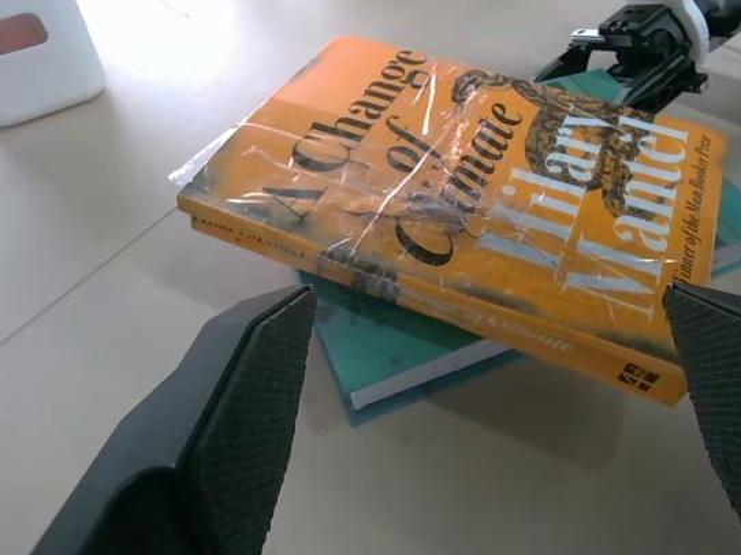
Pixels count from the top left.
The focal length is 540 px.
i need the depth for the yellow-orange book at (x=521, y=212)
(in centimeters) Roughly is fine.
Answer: about 23 centimeters
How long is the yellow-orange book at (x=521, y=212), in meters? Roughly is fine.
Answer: about 0.23 meters
